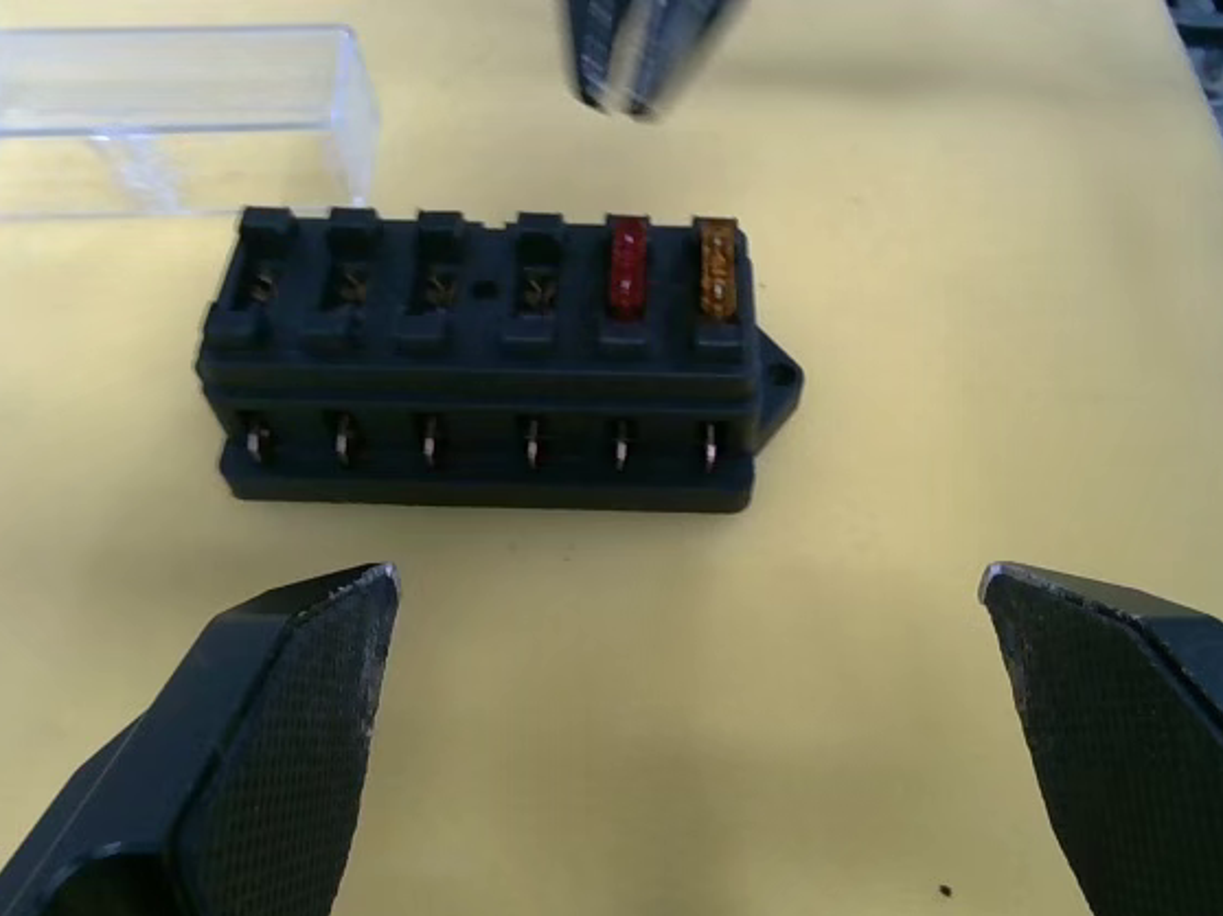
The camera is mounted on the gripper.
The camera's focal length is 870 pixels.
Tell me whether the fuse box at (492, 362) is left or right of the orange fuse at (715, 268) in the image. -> left
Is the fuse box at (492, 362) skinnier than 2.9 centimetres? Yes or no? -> no
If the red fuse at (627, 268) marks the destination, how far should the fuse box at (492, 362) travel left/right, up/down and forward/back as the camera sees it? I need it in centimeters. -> right 2.1 centimetres, then up 1.6 centimetres, then forward 0.4 centimetres
